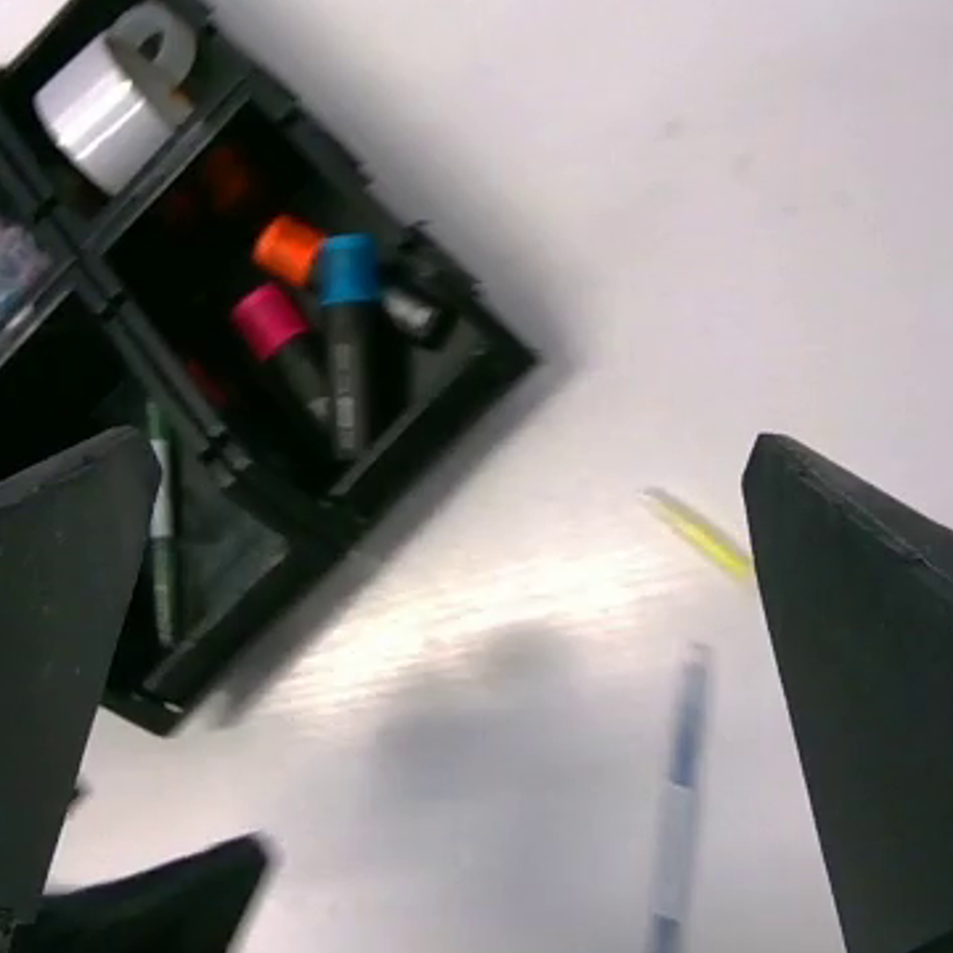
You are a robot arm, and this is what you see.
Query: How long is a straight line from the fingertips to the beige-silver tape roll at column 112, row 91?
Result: 0.397 m away.
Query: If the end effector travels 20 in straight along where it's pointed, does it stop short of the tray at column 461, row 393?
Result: No.
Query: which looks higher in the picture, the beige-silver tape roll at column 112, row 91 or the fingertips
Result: The beige-silver tape roll at column 112, row 91 is higher in the picture.
